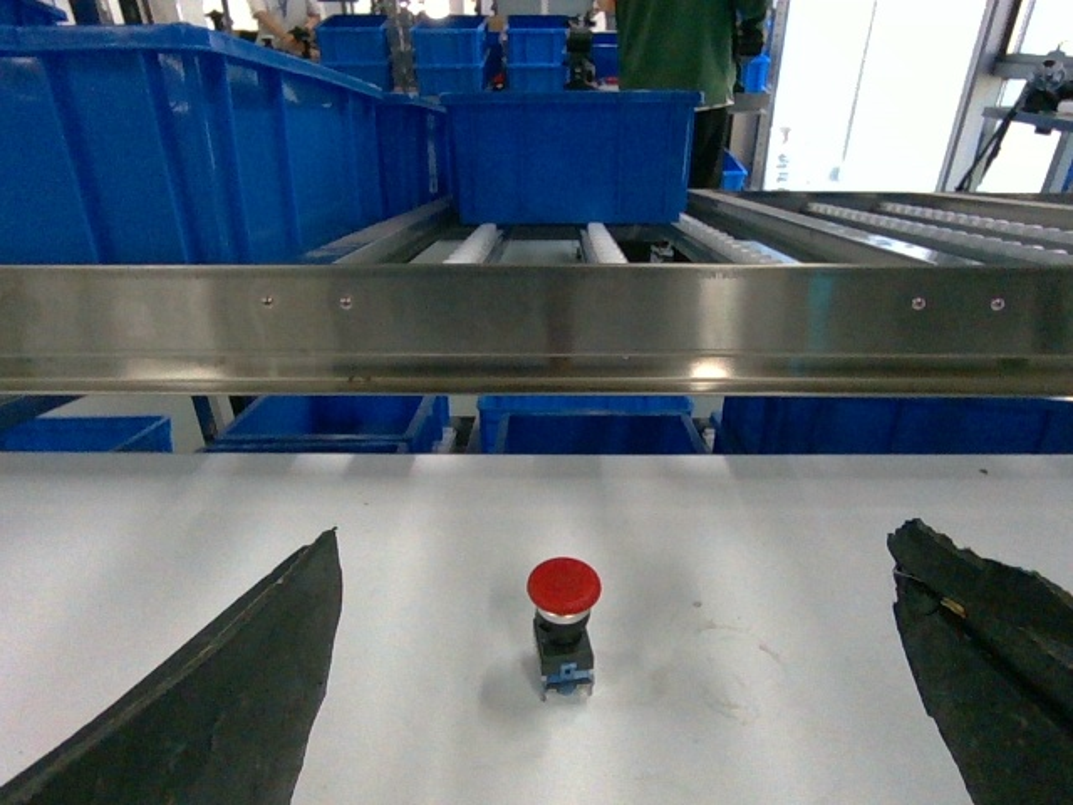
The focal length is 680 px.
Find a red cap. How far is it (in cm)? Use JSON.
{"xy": [564, 586], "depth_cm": 34.4}
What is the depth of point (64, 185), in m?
0.451
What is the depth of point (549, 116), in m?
0.883
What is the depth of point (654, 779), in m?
0.331
